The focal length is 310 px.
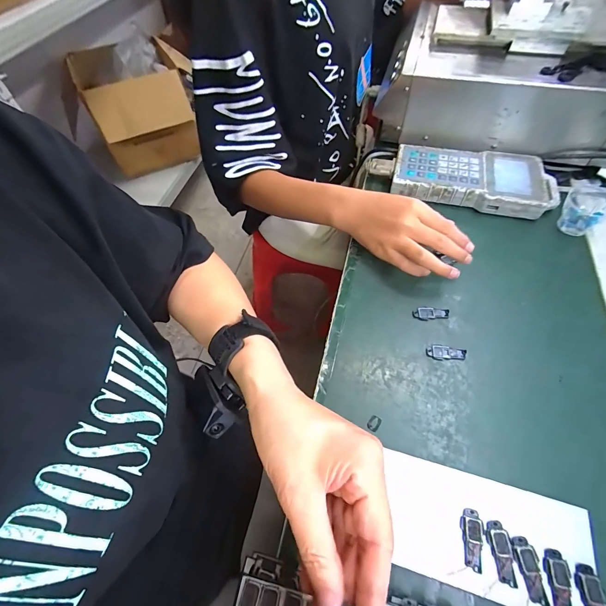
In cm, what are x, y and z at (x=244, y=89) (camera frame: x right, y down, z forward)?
(-7.7, -28.3, 41.6)

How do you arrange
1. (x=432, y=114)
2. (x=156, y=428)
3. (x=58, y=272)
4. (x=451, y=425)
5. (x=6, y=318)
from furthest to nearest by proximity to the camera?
(x=432, y=114)
(x=451, y=425)
(x=156, y=428)
(x=58, y=272)
(x=6, y=318)

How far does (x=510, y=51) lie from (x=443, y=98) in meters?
0.12

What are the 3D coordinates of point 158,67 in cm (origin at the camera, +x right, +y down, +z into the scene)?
(-48.4, -79.1, 105.3)

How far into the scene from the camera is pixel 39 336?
0.17 m

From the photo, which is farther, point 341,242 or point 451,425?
point 341,242

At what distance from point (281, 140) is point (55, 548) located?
49.3 centimetres

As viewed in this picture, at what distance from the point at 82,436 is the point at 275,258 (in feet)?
2.34

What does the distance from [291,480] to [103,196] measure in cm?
22.8

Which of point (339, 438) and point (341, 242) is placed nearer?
point (339, 438)

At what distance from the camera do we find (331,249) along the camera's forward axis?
68.0 cm

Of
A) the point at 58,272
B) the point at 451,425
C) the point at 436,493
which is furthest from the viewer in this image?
the point at 451,425

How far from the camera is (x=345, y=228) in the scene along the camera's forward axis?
407 millimetres

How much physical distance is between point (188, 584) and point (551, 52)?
781 mm

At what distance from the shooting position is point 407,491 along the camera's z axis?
271 mm

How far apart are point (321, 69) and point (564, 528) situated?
59.6 cm

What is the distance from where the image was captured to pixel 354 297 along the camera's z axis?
38.1 centimetres

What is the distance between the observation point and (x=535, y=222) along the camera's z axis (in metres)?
0.43

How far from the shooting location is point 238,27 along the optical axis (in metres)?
0.38

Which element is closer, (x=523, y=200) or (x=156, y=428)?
(x=156, y=428)

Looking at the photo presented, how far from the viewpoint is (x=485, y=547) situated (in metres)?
0.24

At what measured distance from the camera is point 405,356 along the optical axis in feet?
1.11

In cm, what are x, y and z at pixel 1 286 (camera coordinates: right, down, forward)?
(-15.4, -0.9, 16.1)
